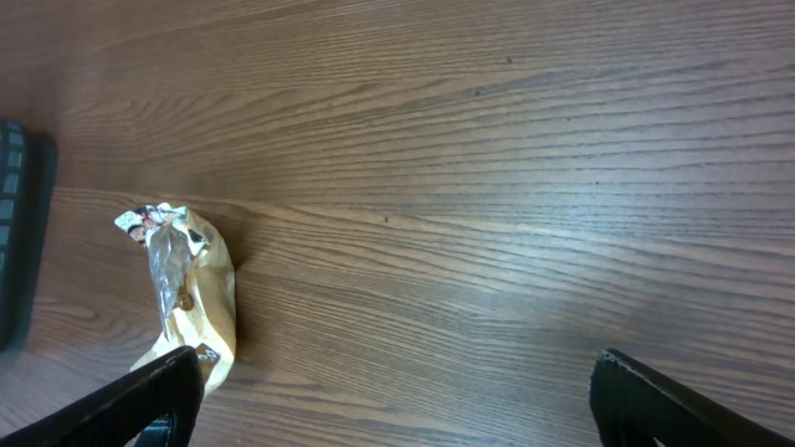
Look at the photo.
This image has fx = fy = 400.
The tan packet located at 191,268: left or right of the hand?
Left
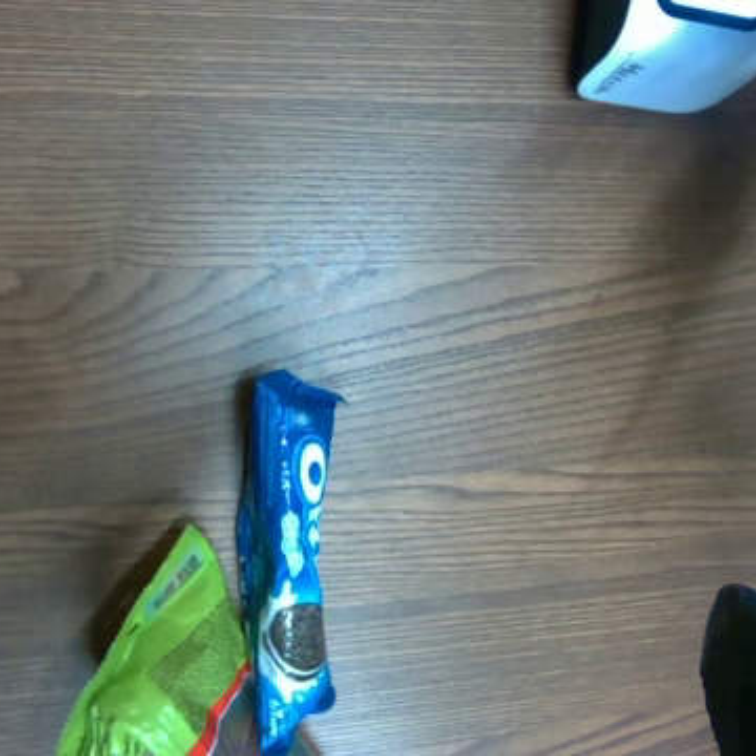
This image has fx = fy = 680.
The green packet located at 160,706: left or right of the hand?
Left
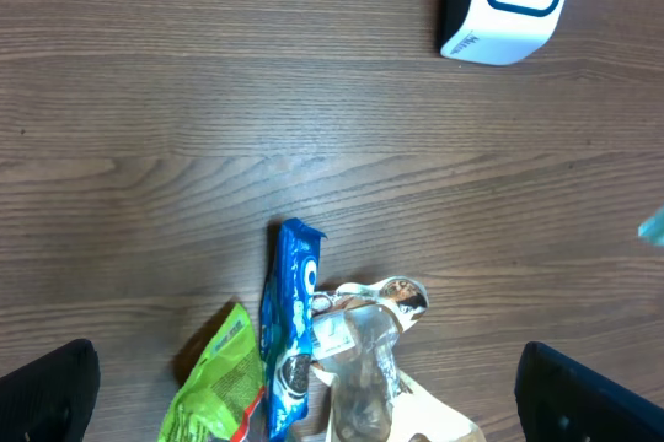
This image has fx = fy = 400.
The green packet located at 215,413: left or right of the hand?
Left
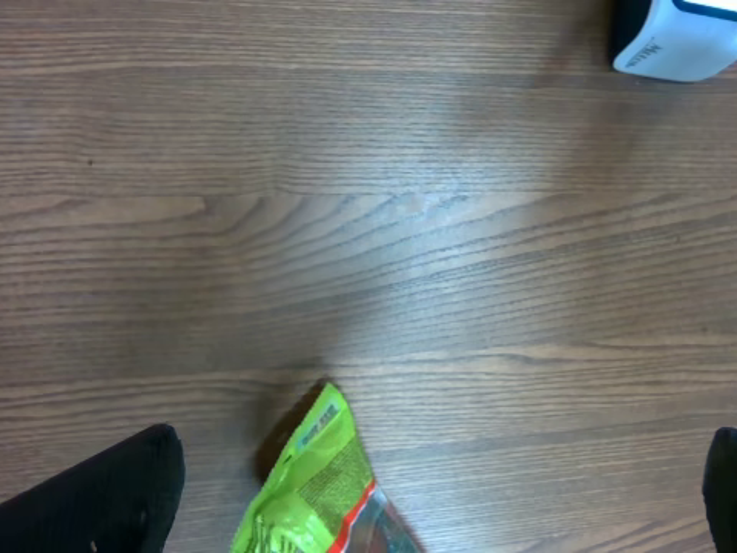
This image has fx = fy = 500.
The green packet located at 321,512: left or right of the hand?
Left
